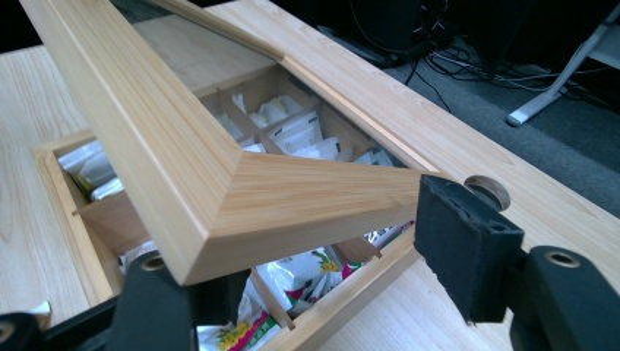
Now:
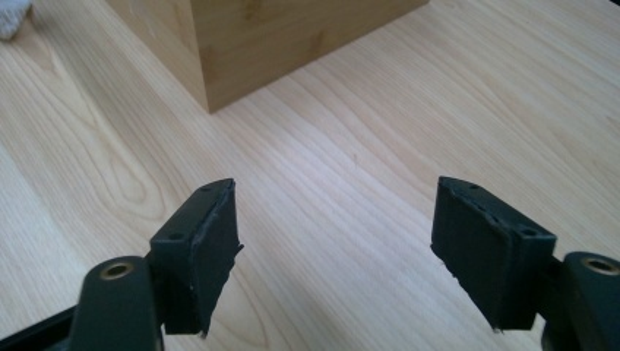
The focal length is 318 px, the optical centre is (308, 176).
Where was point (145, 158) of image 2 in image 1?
out of view
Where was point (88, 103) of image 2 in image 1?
out of view
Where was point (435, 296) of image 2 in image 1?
out of view
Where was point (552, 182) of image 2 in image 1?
out of view
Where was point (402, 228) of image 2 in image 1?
out of view
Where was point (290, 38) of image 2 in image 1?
out of view
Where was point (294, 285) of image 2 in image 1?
out of view
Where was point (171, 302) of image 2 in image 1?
on the gripper
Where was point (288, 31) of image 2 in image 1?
out of view
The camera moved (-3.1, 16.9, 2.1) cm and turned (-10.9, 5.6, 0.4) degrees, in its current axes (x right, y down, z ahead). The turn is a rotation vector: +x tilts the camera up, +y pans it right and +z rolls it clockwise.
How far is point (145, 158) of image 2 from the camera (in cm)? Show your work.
In image 1: out of view, so can't triangulate
Estimated depth ~ 16.6 cm
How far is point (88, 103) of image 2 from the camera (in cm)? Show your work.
In image 1: out of view, so can't triangulate
Estimated depth ~ 17.7 cm
